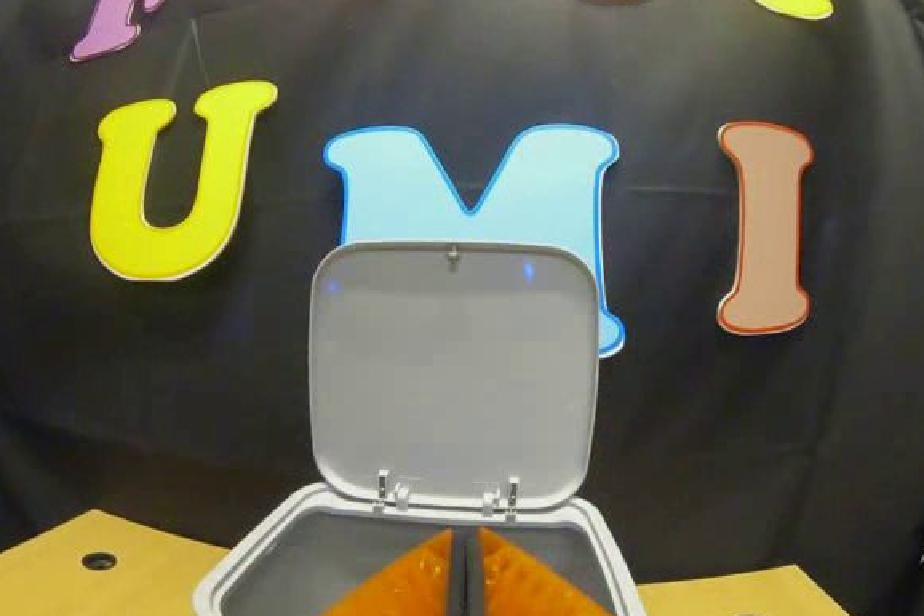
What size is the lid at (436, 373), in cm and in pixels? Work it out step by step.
Real size ≈ 18.9 cm
Endpoints: (308, 369), (597, 379)
Size in pixels = √((597 - 308)² + (379 - 369)²) = 289 px
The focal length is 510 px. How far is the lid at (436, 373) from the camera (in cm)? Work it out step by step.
Distance from the camera = focal length × real size / size in pixels = 510 × 18.9 / 289 = 33.4 cm
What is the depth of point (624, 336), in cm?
54.3
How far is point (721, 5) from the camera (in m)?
0.520
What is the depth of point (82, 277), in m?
0.576
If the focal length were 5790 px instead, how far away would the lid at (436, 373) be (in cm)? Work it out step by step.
Distance from the camera = focal length × real size / size in pixels = 5790 × 18.9 / 289 = 378.7 cm
